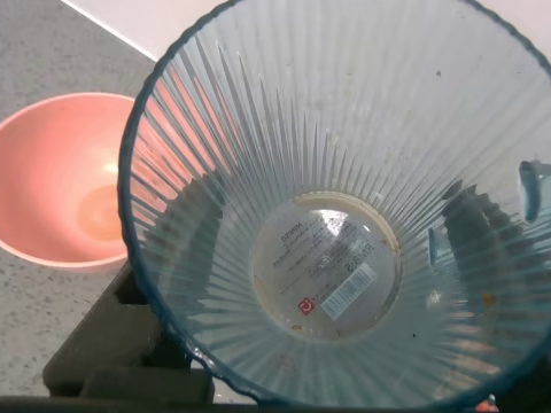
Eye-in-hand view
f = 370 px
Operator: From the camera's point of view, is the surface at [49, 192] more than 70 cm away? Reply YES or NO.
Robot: NO.
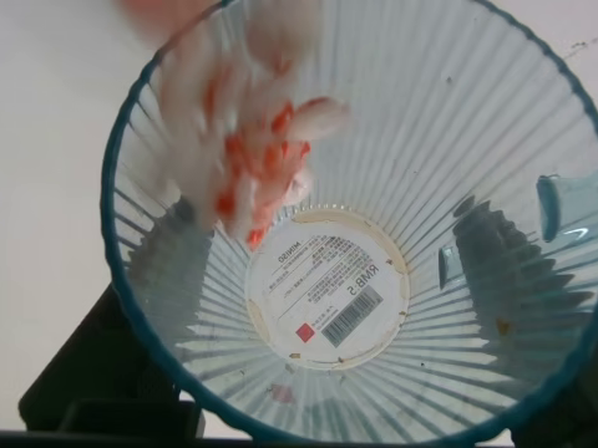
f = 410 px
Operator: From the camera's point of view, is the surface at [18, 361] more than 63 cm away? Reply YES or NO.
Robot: NO.
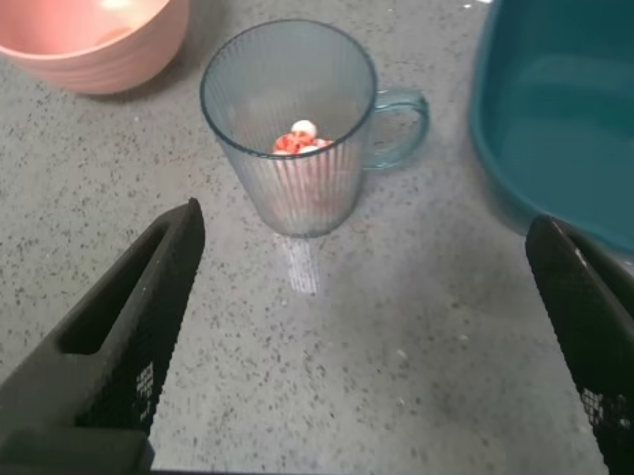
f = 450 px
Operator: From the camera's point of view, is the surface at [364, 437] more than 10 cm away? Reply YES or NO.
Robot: YES.
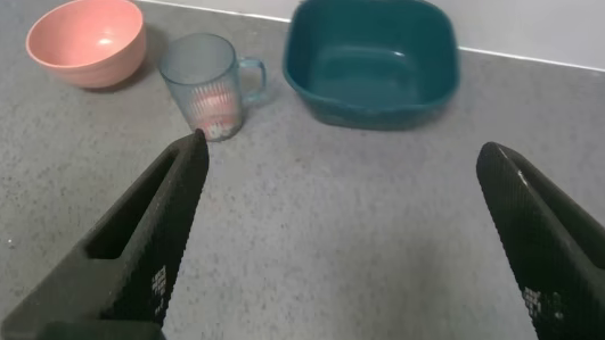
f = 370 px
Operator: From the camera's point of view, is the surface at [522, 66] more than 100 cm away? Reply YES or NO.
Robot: NO.
